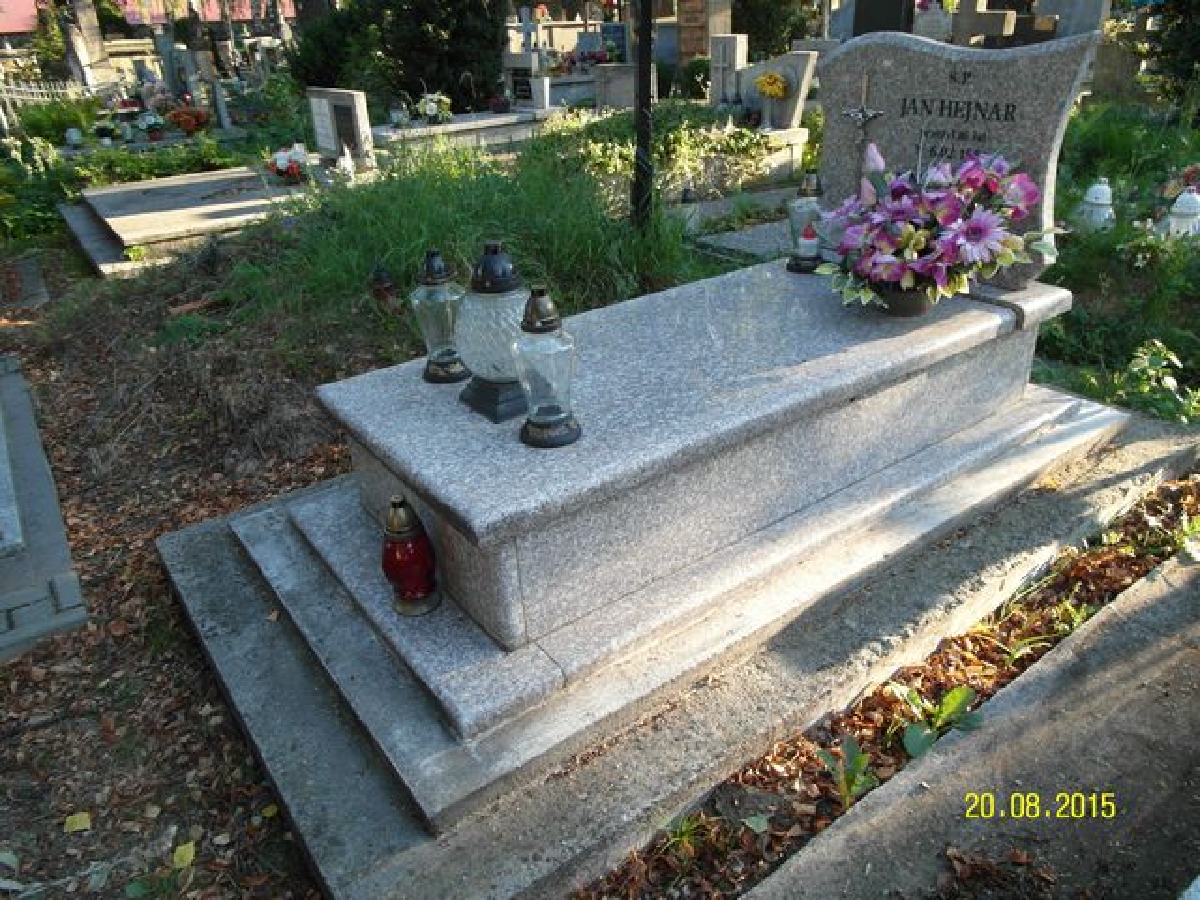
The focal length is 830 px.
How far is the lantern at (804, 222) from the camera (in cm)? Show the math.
Edge pixels: (808, 171), (807, 273)
Actual size ≈ 33.9 cm
Size in pixels = √((808 − 807)² + (273 − 171)²) = 102 px
Distance = focal length × actual size ÷ size in pixels = 830 × 33.9 ÷ 102 = 275.9 cm
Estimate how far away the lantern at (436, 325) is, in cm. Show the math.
Edge pixels: (433, 250), (442, 384)
Actual size ≈ 32.5 cm
Size in pixels = √((442 − 433)² + (384 − 250)²) = 134 px
Distance = focal length × actual size ÷ size in pixels = 830 × 32.5 ÷ 134 = 201.3 cm
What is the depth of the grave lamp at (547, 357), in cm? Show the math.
Edge pixels: (538, 285), (552, 448)
Actual size ≈ 32.6 cm
Size in pixels = √((552 − 538)² + (448 − 285)²) = 164 px
Distance = focal length × actual size ÷ size in pixels = 830 × 32.6 ÷ 164 = 165.0 cm
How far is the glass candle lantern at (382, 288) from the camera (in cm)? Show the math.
Edge pixels: (379, 264), (386, 308)
Actual size ≈ 20.4 cm
Size in pixels = √((386 − 379)² + (308 − 264)²) = 45 px
Distance = focal length × actual size ÷ size in pixels = 830 × 20.4 ÷ 45 = 376.3 cm
